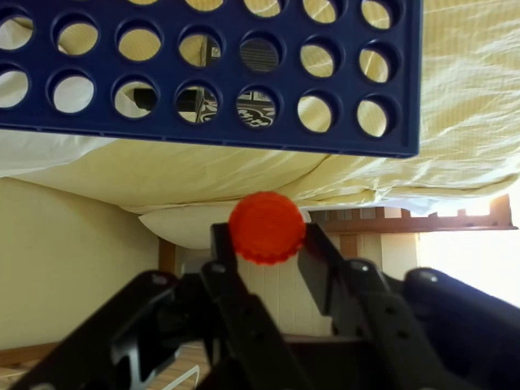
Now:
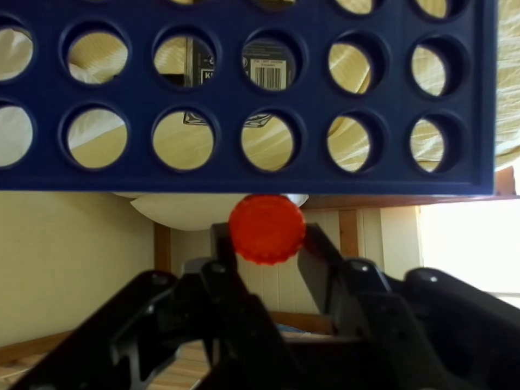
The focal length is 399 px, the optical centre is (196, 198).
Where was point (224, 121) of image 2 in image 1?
[225, 91]
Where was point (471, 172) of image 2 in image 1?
[401, 137]
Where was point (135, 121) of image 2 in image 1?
[163, 87]
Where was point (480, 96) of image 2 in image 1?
[408, 82]
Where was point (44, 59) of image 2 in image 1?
[104, 42]
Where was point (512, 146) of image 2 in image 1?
[503, 174]
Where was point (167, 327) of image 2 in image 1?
on the gripper
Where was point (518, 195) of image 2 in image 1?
[514, 226]
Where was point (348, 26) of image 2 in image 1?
[315, 31]
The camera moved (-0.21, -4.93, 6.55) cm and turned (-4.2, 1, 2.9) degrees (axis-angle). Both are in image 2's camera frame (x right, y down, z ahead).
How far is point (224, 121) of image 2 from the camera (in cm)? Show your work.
Match in image 1: (225, 91)
Lens distortion: small
Without the rotation = (225, 91) rotated by (4.2, -1, -2.9) degrees = (212, 58)
Disparity in y = 58 - 121 = -63 px
Pixels from centre = 58 - 198 = -140 px
Depth = (focal length · move down - pixels from centre · move ahead) / disparity = (399 · (-4.93) - (-140) · 6.55) / (-63) = (-1967.07 - (-917)) / (-63) = -1050.07 / (-63) = 16.7 cm
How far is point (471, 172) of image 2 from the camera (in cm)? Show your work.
Match in image 1: (401, 137)
Lens distortion: small
Without the rotation = (401, 137) rotated by (4.2, -1, -2.9) degrees = (391, 97)
Disparity in x = 391 - 471 = -80 px
Pixels from centre = 391 - 196 = 195 px
Depth = (focal length · move right - pixels from centre · move ahead) / disparity = (399 · (-0.21) - 195 · 6.55) / (-80) = (-83.79 - 1277.25) / (-80) = -1361.04 / (-80) = 17.0 cm
